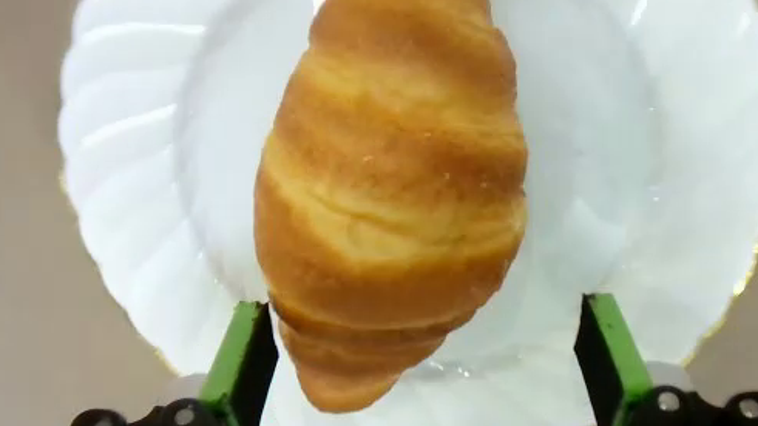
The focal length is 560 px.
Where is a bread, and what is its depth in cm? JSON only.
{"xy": [392, 148], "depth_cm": 11.6}
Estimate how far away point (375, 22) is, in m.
0.116
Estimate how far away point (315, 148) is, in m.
0.120
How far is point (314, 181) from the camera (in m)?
0.120
